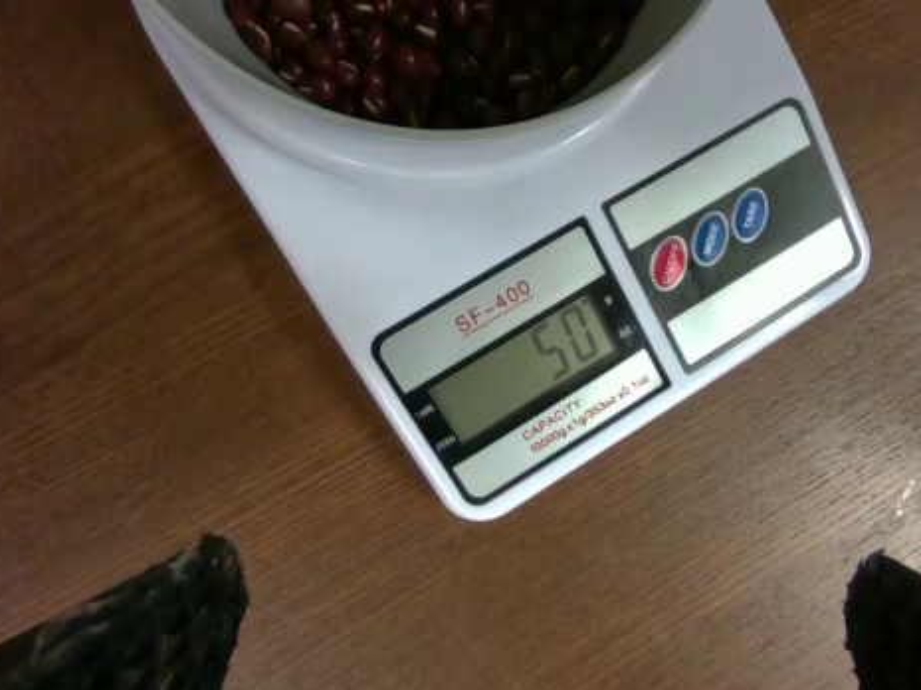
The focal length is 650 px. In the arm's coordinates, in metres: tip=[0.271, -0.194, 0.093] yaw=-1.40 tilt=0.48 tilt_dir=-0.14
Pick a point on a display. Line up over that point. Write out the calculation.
Display: at (563, 345)
Going straight down, the gripper lands at: (505, 479)
Offset right in the image: about 0.016 m
Offset up in the image: about 0.038 m
Image right, in the arm's axes = (cos(yaw), sin(yaw)) = (cos(-1.40), sin(-1.40)) = (0.170, -0.985)
Image up, in the arm's axes = (-sin(yaw), cos(yaw)) = (0.985, 0.170)
Move = offset right * image right + offset up * image up = 0.016 * (0.170, -0.985) + 0.038 * (0.985, 0.170) = (0.040, -0.009) m
New position = tip + move = (0.271, -0.194) + (0.040, -0.009) = (0.311, -0.203) m
Length of the move = sqrt(0.040^2 + (-0.009)^2) = 0.041 m
Lined up to begin with (within 0.02 m)? 0.041 >= 0.02, so no
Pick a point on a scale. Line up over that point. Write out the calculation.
Scale: at (553, 264)
Going straight down, the gripper lands at: (505, 479)
Offset right in the image: about 0.012 m
Offset up in the image: about 0.060 m
Image right, in the arm's axes = (cos(yaw), sin(yaw)) = (cos(-1.40), sin(-1.40)) = (0.170, -0.985)
Image up, in the arm's axes = (-sin(yaw), cos(yaw)) = (0.985, 0.170)
Move = offset right * image right + offset up * image up = 0.012 * (0.170, -0.985) + 0.060 * (0.985, 0.170) = (0.061, -0.002) m
New position = tip + move = (0.271, -0.194) + (0.061, -0.002) = (0.332, -0.196) m
Length of the move = sqrt(0.061^2 + (-0.002)^2) = 0.061 m
Lined up to begin with (within 0.02 m)? 0.061 >= 0.02, so no
